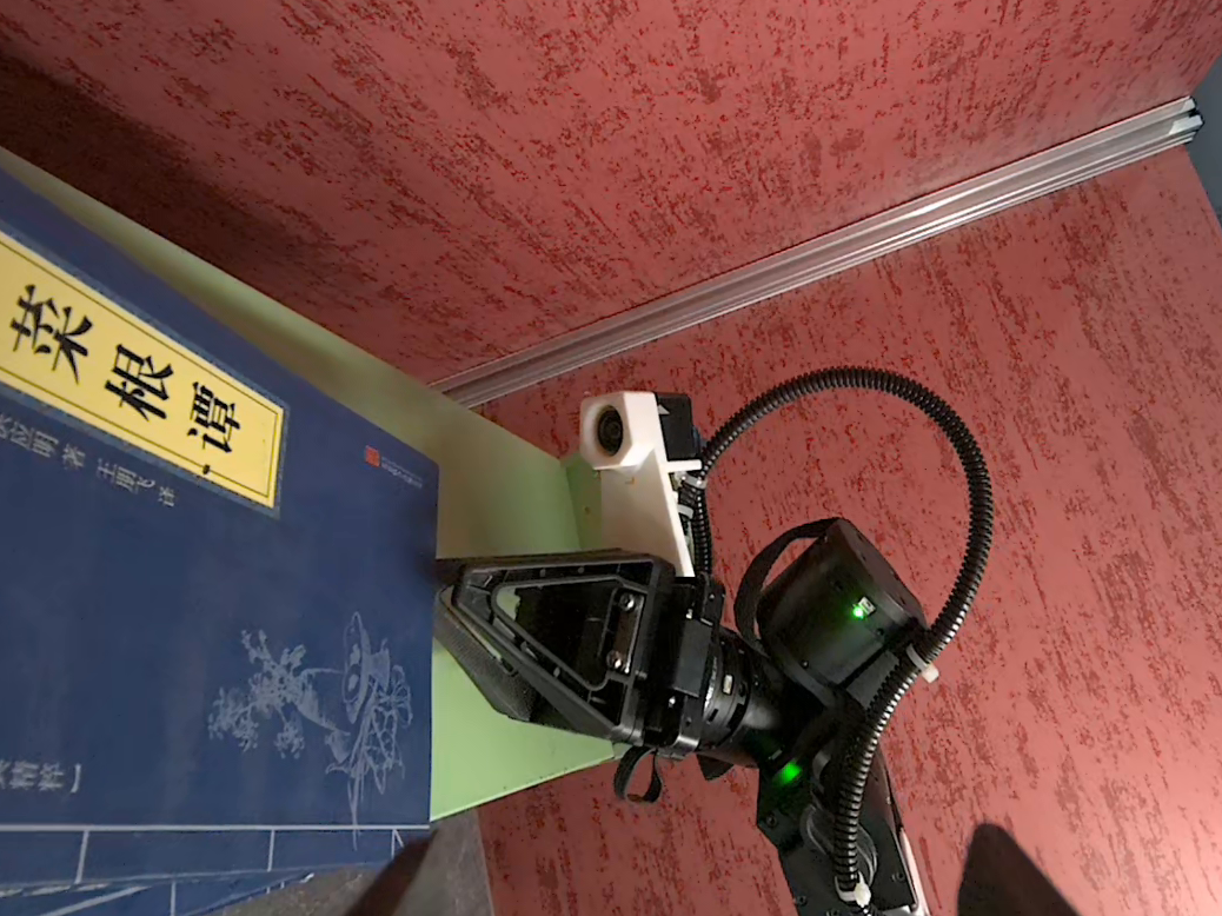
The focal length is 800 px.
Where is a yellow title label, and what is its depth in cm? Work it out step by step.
Pixel: (4, 314)
Opposite edges: (80, 421), (133, 315)
Size in the image = √((133 - 80)² + (421 - 315)²) = 119 px
Real size ≈ 2.6 cm
Distance = focal length × real size / size in the image = 800 × 2.6 / 119 = 17.5 cm
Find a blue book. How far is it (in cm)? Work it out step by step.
Pixel: (20, 618)
Opposite edges: (10, 178), (10, 885)
Size in the image = 885 - 178 = 707 px
Real size ≈ 12.9 cm
Distance = focal length × real size / size in the image = 800 × 12.9 / 707 = 14.6 cm
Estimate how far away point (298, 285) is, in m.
0.695
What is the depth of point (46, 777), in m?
0.152
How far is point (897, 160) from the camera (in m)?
0.785
